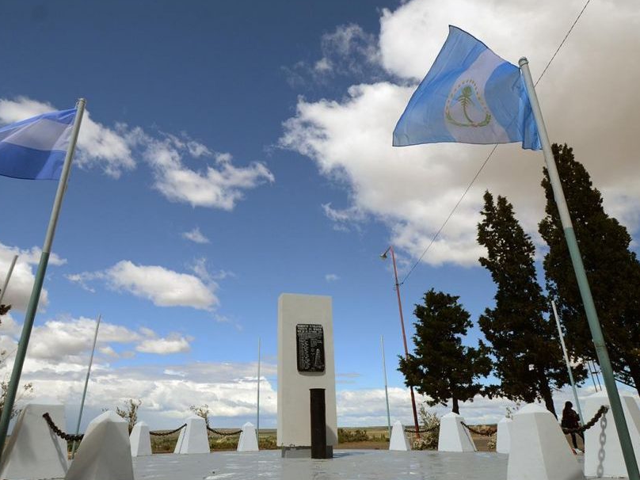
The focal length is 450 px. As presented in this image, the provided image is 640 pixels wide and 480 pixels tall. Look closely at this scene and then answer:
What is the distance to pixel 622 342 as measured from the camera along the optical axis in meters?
23.6

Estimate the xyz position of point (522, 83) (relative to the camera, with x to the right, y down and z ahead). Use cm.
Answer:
(303, -236, 692)

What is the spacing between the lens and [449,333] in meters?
29.2

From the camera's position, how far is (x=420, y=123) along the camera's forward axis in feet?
24.2

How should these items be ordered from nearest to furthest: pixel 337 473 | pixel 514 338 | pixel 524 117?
pixel 524 117 → pixel 337 473 → pixel 514 338

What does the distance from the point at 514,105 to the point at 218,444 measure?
19.3 m

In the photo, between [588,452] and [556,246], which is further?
[556,246]

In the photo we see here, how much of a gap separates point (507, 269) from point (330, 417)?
1971 centimetres

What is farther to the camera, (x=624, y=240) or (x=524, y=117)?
(x=624, y=240)

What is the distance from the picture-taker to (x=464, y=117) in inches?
278

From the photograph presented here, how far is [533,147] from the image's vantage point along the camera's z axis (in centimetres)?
665

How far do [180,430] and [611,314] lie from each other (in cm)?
2199

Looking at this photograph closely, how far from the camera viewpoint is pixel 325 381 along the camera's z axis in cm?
1385

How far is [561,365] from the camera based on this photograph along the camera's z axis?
2632cm

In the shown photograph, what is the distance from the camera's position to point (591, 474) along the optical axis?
7.54 meters

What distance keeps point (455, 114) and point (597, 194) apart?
26.1 meters

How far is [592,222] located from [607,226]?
788 mm

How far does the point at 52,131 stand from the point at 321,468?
8.48 meters

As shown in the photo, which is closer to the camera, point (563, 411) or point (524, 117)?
point (524, 117)

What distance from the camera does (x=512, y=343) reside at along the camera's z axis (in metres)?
27.6

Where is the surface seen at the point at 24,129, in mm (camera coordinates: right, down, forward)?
(-4865, -1817, 6988)

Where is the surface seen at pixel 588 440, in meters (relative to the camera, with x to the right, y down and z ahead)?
(4.43, 3.32, 7.77)

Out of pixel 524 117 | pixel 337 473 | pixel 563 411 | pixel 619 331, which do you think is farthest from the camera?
pixel 619 331
